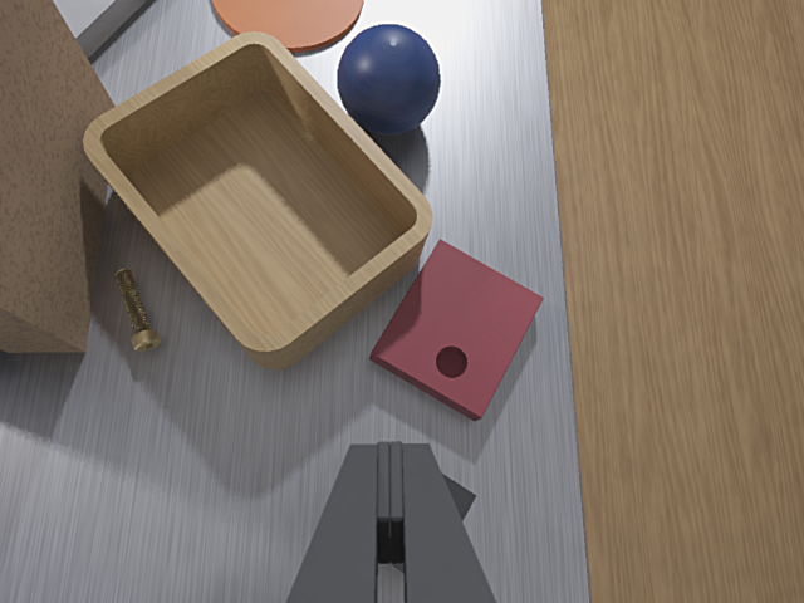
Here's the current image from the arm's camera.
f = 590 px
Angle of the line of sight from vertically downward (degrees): 18°
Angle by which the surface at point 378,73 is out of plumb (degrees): 55°
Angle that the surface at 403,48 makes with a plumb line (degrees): 79°
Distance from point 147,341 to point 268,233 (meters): 0.081 m
